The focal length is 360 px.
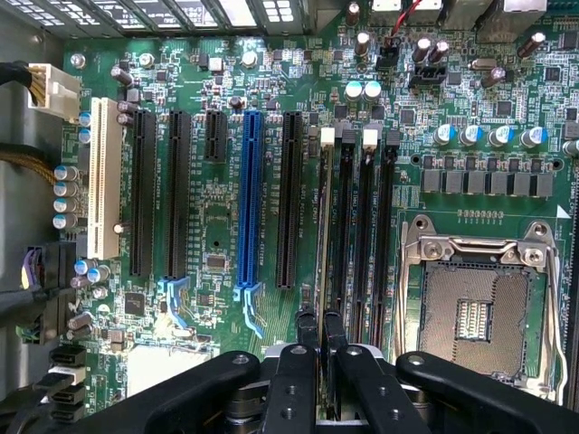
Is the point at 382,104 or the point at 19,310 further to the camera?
the point at 382,104

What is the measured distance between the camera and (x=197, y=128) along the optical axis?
0.631 feet

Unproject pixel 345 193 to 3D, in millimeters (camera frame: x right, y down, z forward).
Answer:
(28, -14, 179)

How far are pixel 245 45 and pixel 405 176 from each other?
0.354 ft

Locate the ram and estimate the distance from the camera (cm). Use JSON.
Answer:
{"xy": [324, 227], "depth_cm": 18.2}

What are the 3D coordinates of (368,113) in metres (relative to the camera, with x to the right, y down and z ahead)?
(0.040, -0.054, 0.179)

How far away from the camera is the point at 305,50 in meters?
0.183

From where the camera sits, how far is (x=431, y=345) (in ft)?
0.581

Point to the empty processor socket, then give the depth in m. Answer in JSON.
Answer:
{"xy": [475, 312], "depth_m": 0.175}

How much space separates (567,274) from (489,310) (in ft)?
0.131

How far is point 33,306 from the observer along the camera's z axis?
151 millimetres

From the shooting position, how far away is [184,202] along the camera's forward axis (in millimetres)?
191

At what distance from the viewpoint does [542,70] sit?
168 mm

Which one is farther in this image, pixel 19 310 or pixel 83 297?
pixel 83 297

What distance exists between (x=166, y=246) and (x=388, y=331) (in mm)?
123

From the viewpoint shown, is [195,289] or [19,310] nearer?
[19,310]

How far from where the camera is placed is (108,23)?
0.600 ft

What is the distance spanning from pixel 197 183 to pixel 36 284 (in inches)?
3.49

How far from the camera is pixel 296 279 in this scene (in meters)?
0.188
